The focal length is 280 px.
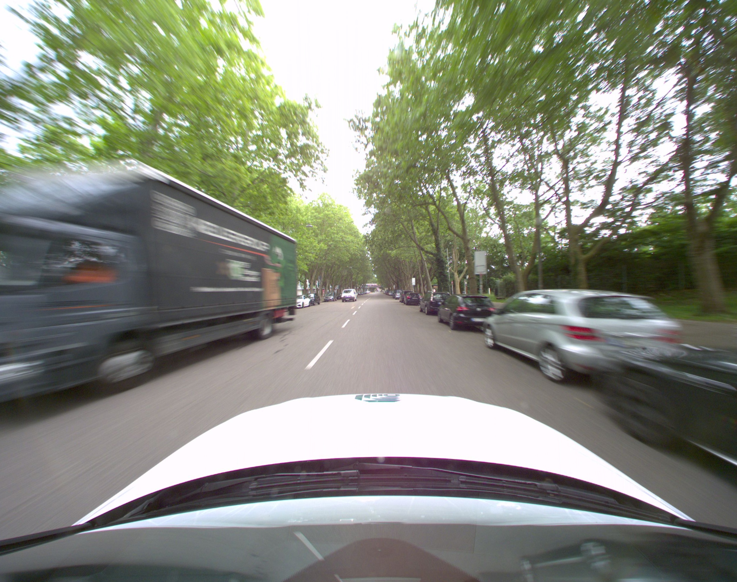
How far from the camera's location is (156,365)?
5.04 meters

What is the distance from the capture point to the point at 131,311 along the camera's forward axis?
15.2 feet

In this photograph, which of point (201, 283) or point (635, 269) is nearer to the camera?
point (201, 283)

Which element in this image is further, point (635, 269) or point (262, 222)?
point (635, 269)

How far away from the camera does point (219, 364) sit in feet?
19.7

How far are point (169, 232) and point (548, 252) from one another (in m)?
32.1

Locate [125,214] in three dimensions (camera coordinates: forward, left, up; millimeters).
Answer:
(4652, 4189, 1255)

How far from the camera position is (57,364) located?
384 centimetres

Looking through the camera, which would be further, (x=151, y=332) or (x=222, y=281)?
(x=222, y=281)

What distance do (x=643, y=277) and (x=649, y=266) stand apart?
84cm

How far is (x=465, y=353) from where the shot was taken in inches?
267

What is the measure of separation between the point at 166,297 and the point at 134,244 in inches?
42.7

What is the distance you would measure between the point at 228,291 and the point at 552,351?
732cm

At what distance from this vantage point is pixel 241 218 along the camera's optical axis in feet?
25.7

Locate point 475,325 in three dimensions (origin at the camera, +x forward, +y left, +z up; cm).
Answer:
(1072, -396, -138)

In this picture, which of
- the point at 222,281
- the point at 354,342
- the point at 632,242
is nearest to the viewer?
the point at 222,281

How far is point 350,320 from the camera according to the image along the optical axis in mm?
13966

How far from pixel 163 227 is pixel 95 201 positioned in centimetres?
96

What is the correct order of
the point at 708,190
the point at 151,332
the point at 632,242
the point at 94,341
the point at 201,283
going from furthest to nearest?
the point at 632,242, the point at 708,190, the point at 201,283, the point at 151,332, the point at 94,341

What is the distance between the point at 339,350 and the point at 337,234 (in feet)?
151

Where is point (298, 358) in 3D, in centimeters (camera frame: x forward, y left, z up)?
(640, 174, -158)

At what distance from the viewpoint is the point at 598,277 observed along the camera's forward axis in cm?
1951

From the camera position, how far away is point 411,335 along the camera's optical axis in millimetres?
9338
